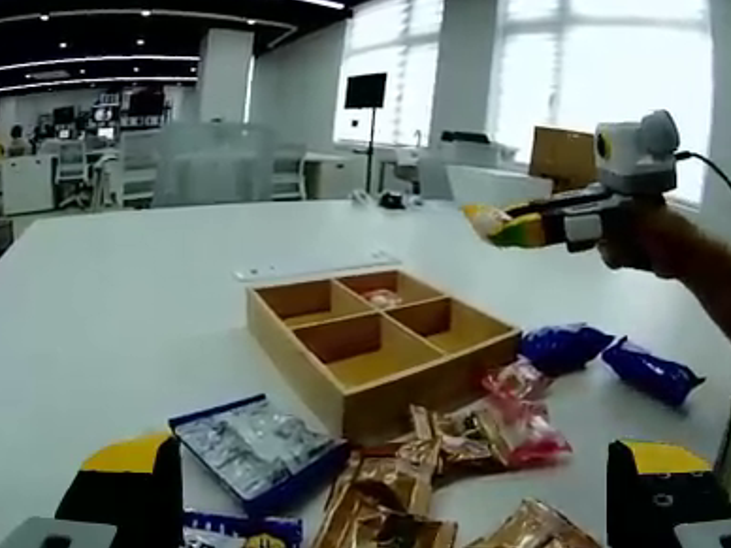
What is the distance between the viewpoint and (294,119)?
17.904ft

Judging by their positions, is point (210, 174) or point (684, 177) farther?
point (684, 177)

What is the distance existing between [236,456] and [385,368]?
182 mm

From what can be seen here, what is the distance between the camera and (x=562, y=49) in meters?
2.27

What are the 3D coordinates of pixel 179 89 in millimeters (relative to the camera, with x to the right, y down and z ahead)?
(-3144, -3038, 5590)

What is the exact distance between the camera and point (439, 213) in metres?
1.24

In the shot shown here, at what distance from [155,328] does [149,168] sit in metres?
2.88

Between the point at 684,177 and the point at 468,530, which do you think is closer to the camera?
the point at 468,530

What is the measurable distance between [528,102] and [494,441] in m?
2.97

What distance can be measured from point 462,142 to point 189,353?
256.1 centimetres

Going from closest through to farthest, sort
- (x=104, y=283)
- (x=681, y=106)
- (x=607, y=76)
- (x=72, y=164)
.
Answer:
(x=104, y=283) < (x=681, y=106) < (x=607, y=76) < (x=72, y=164)

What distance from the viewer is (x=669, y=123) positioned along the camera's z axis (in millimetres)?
250

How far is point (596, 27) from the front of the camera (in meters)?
2.00

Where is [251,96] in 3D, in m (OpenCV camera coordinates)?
(-2.040, -3.089, 6.291)

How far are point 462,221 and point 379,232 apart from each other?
375mm

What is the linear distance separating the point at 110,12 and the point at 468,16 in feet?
13.85

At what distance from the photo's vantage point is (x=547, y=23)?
2.31 meters

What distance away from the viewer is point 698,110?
5.181ft

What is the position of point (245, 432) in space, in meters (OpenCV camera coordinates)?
(-0.081, 0.106, 0.242)

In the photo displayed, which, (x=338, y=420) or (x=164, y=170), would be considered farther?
(x=164, y=170)

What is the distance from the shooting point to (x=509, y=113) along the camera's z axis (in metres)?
2.78

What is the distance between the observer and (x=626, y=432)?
27.8 centimetres

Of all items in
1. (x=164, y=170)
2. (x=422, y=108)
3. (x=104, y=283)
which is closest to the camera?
(x=104, y=283)
